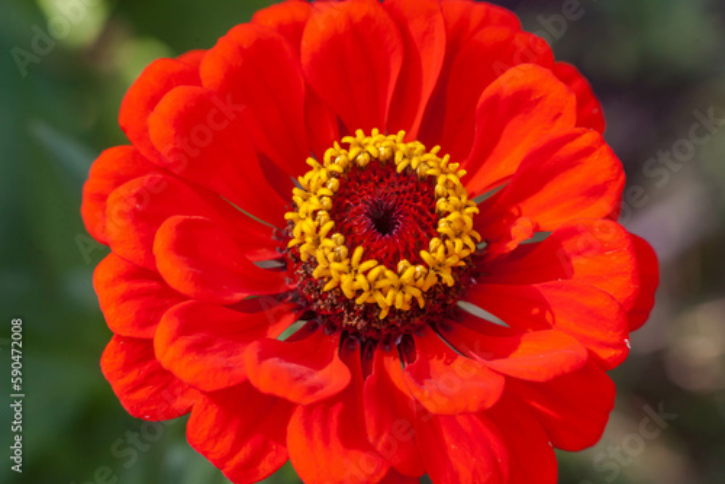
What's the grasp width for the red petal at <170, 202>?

1.2 centimeters

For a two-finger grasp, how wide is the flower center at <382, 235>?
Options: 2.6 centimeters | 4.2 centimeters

2.6 centimeters

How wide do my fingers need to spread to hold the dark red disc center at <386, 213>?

1.4 centimeters

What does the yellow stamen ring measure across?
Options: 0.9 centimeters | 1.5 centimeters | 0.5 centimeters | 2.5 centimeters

2.5 centimeters

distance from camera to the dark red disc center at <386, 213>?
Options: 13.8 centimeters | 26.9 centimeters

13.8 centimeters

